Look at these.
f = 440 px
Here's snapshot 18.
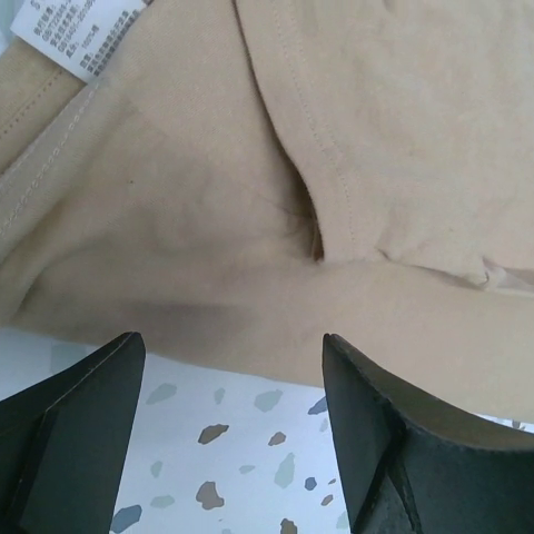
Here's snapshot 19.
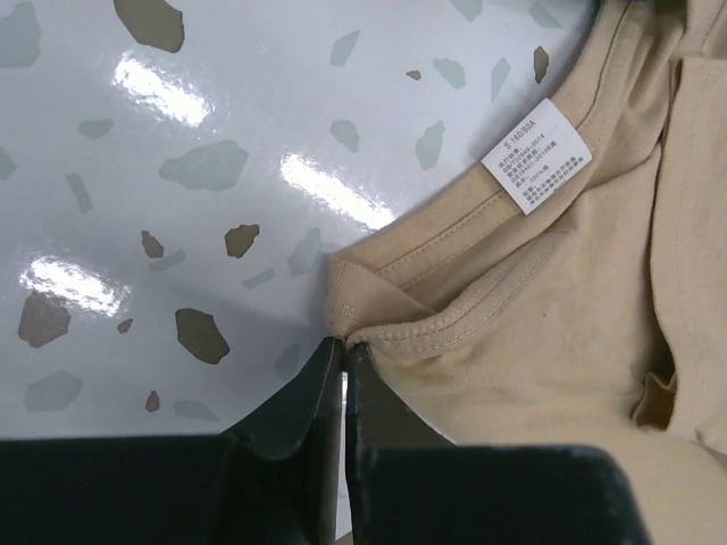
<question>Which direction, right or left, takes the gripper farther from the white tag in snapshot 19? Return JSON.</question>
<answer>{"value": "left"}</answer>
